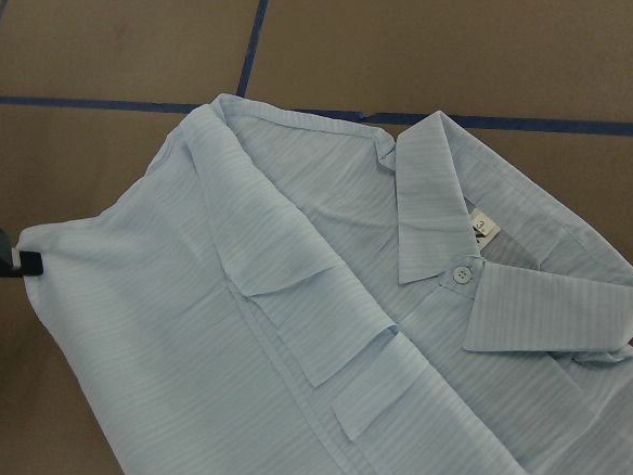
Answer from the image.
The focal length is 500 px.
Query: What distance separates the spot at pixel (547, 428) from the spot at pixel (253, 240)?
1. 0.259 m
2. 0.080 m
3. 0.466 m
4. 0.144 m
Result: 1.
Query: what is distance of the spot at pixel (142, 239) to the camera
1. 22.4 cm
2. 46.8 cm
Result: 2.
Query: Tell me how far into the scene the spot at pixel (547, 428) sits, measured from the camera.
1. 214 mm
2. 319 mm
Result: 2.
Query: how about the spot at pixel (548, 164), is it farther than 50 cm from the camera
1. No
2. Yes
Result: 1.
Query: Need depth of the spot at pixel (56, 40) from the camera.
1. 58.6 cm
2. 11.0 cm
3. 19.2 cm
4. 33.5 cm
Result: 1.
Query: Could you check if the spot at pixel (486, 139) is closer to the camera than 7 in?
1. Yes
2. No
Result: 2.
